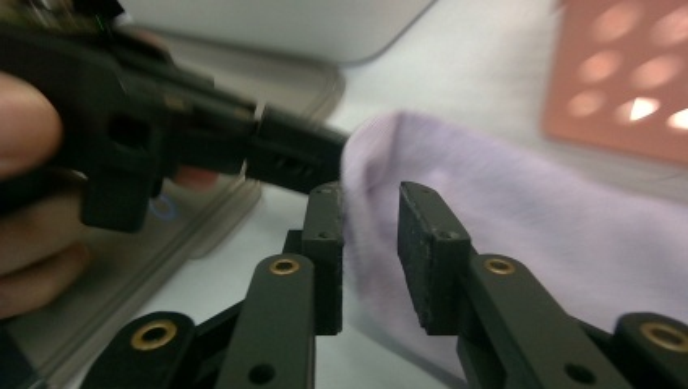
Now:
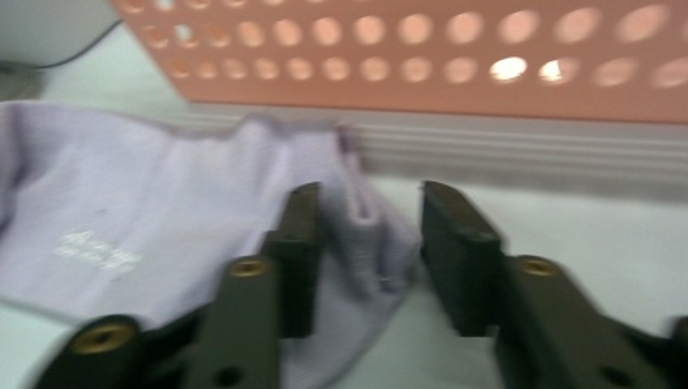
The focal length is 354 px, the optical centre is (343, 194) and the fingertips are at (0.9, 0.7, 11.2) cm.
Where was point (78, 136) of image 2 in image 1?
[451, 161]
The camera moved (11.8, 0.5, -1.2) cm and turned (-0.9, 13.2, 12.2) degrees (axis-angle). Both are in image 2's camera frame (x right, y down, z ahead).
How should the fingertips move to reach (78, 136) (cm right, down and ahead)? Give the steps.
In image 1: (451, 161)
Lens distortion: small
Corrected for the turn = (451, 161) rotated by (0.9, -13.2, -12.2) degrees = (358, 144)
Disparity in x = 358 - 78 = 280 px
Pixels from centre = 358 - 343 = 15 px
Depth = (focal length · move right - pixels from centre · move ahead) / disparity = (354 · 11.8 - 15 · (-1.2)) / 280 = (4177.2 - (-18)) / 280 = 4195.2 / 280 = 15.0 cm
Right of the camera = (x - centre x) · depth / focal length = (78 - 343) · 15.0 / 354 = -11.2 cm
Down from the camera = (y - centre y) · depth / focal length = (136 - 194) · 15.0 / 354 = -2.5 cm
From the fingertips = (right, down, depth) - fingertips = (-11.2, -2.5, 15.0) - (0.9, 0.7, 11.2) = (-12.1, -3.2, 3.8) cm
Would closing now pinch that exact spot? no
